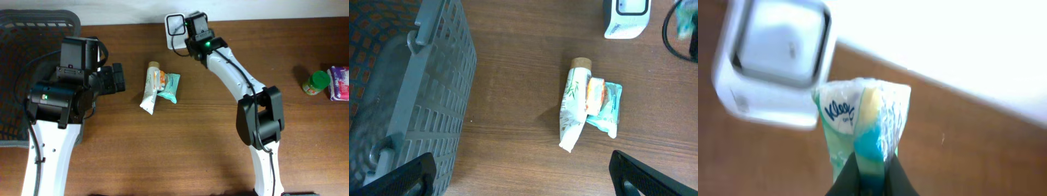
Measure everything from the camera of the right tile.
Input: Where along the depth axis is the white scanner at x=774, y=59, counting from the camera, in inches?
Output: roughly 6.3 in
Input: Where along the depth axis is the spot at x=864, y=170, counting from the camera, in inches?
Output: roughly 2.7 in
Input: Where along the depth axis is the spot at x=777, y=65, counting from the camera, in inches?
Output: roughly 6.3 in
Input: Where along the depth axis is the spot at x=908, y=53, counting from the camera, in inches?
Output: roughly 10.7 in
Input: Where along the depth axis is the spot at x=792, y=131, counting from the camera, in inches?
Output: roughly 8.3 in
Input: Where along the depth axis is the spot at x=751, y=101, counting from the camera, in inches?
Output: roughly 6.6 in
